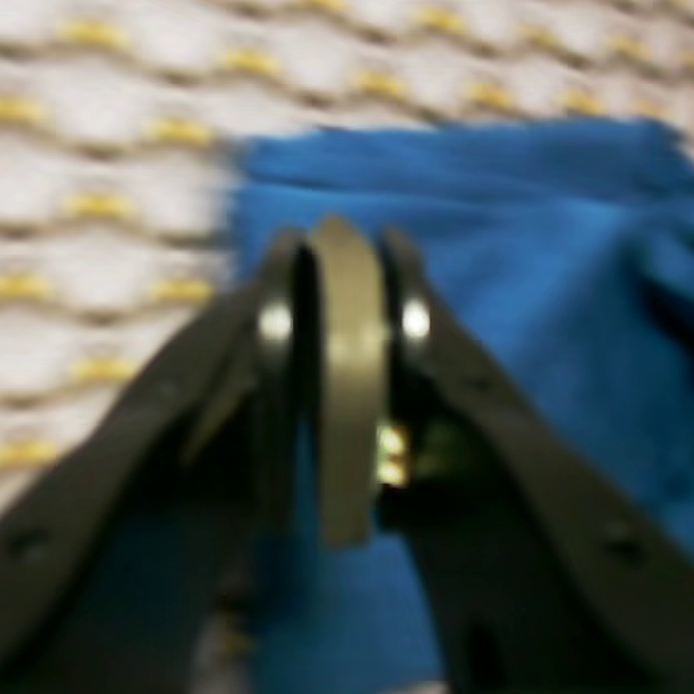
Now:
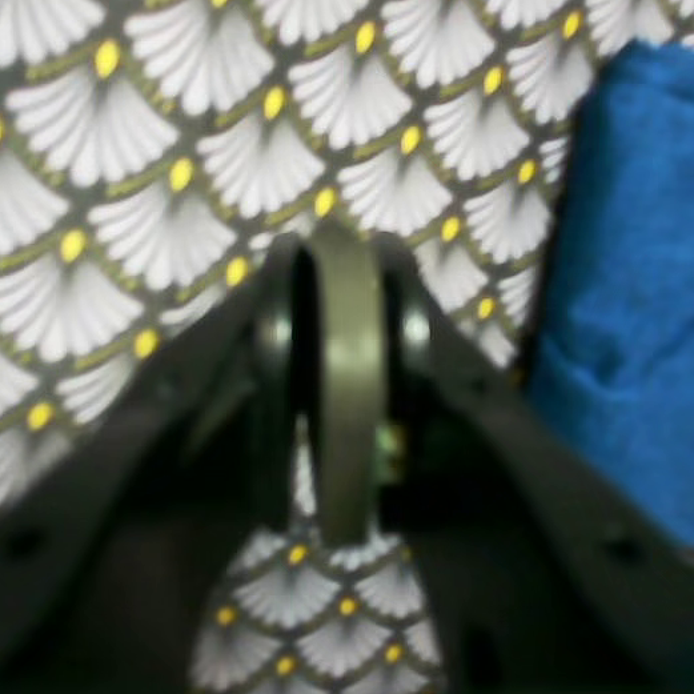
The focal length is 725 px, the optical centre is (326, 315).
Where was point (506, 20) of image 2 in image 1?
[92, 144]
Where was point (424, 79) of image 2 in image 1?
[4, 222]
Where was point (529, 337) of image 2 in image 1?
hidden
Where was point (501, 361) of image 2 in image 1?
hidden
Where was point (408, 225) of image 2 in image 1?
[32, 377]
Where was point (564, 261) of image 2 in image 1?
hidden
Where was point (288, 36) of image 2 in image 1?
out of view
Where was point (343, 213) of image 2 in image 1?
out of view
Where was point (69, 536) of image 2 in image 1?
on the gripper
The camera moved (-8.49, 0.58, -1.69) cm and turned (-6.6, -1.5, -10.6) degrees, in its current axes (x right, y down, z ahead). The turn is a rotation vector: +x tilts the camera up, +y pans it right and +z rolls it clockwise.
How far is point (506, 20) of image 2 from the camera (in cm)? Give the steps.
In image 1: (92, 144)
Lens distortion: small
With the camera's turn undone = (92, 144) rotated by (6.6, 1.5, 10.6) degrees = (148, 15)
Shift in x = 148 - 506 = -358 px
Pixels from centre = 148 - 326 = -178 px
Depth = (focal length * move right - pixels from centre * move ahead) / shift = (725 * (-8.49) - (-178) * (-1.69)) / (-358) = (-6155.25 - 300.82) / (-358) = -6456.07 / (-358) = 18.0 cm
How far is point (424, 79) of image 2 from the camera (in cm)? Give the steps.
In image 1: (4, 222)
Lens distortion: small
With the camera's turn undone = (4, 222) rotated by (6.6, 1.5, 10.6) degrees = (49, 80)
Shift in x = 49 - 424 = -375 px
Pixels from centre = 49 - 326 = -277 px
Depth = (focal length * move right - pixels from centre * move ahead) / shift = (725 * (-8.49) - (-277) * (-1.69)) / (-375) = (-6155.25 - 468.13) / (-375) = -6623.38 / (-375) = 17.7 cm
